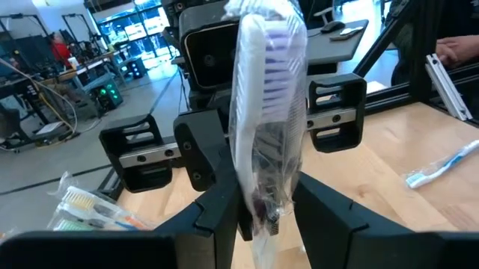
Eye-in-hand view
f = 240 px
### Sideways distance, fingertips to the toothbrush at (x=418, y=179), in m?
0.254 m to the right.

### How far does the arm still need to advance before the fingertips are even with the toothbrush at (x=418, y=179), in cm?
22.1 cm.

